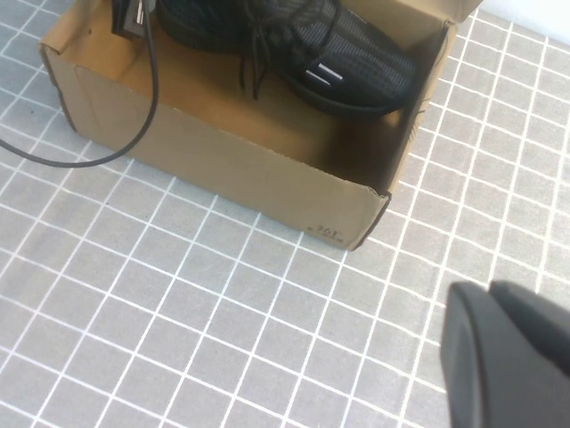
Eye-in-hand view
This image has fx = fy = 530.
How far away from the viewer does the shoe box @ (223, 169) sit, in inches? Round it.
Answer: 19 in
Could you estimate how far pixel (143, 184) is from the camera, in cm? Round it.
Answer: 55 cm
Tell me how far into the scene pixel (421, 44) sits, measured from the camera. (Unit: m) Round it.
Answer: 0.54 m
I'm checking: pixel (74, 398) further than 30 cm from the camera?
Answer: Yep
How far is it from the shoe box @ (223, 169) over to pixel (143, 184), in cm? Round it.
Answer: 10 cm
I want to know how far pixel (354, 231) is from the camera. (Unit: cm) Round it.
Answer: 49 cm
